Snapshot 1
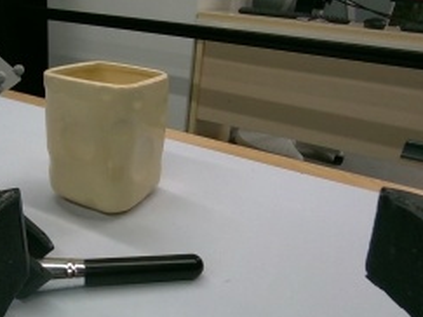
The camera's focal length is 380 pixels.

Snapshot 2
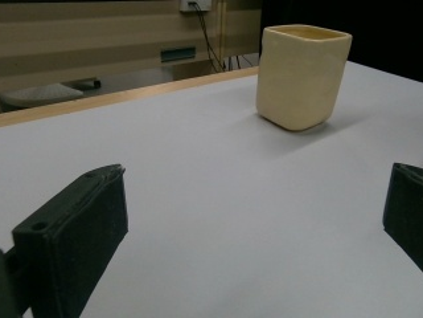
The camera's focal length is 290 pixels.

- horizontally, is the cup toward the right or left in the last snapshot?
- Right
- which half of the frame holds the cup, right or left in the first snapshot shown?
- Left
